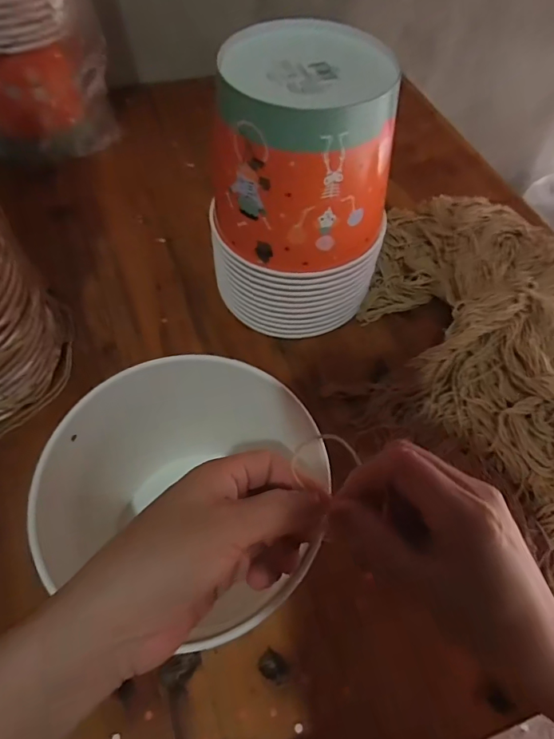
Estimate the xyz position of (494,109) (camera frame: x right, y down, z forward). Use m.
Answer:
(0.462, -0.552, 1.002)

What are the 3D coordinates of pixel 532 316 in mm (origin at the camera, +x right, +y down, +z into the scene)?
(226, -47, 418)

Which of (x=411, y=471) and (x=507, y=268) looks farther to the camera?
(x=507, y=268)

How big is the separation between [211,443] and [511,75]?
1.007 meters

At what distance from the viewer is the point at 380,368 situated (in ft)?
1.503

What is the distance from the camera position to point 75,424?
0.288 metres

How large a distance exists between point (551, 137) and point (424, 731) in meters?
1.231

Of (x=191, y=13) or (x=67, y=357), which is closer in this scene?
(x=67, y=357)

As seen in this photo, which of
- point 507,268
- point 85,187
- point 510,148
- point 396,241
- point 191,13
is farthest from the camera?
point 510,148

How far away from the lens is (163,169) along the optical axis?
0.606m

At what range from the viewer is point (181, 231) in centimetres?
54.5

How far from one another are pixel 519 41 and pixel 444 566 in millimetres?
1059

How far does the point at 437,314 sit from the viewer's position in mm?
505

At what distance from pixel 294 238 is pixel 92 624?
296 millimetres

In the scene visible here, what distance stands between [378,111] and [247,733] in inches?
17.09

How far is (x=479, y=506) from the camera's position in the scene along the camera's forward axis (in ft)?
0.688

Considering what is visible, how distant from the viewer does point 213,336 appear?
0.475 m

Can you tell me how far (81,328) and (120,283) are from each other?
0.068m

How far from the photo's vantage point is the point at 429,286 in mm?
486

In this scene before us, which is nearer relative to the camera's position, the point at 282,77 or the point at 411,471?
the point at 411,471

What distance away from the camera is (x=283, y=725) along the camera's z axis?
31.3 centimetres

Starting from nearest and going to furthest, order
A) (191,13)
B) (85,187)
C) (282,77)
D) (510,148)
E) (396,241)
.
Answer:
(282,77) → (396,241) → (85,187) → (191,13) → (510,148)

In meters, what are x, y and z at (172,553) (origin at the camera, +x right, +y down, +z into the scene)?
(-0.043, 0.075, 0.192)
